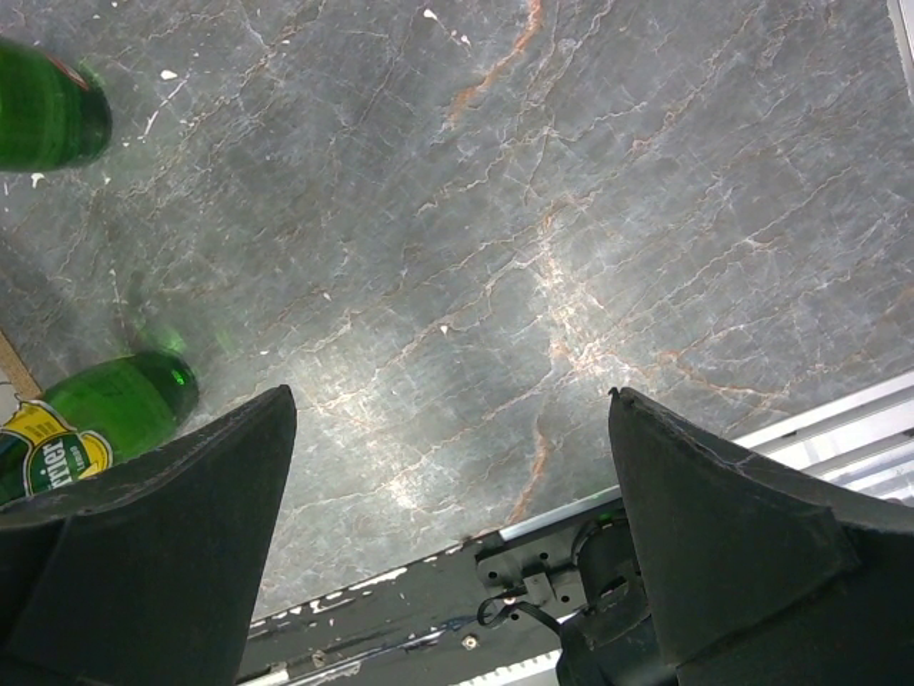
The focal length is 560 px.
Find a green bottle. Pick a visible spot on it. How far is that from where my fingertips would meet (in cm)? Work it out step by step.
Where the fingertips would meet: at (449, 407), depth ≈ 14.9 cm
Green bottle: at (54, 115), depth ≈ 29.1 cm
Ahead = object depth - fingertip depth = 29.1 - 14.9 = 14.2 cm
Right of the fingertips ≈ -21.0 cm
Down from the fingertips ≈ -13.8 cm
Total distance = √(ahead² + right² + down²) = √(14.2² + (-21.0)² + (-13.8)²) = 28.9 cm
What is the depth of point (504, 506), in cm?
39.9
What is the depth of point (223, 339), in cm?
37.4
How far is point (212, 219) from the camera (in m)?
0.35
